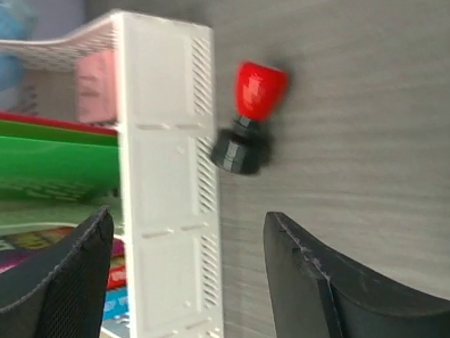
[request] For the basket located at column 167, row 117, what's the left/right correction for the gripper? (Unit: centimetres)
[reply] Left: 2 cm.
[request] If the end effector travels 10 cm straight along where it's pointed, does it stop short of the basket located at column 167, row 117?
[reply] Yes.
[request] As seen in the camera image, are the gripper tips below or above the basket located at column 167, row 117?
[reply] Below.
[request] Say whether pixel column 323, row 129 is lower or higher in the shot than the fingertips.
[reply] Higher.
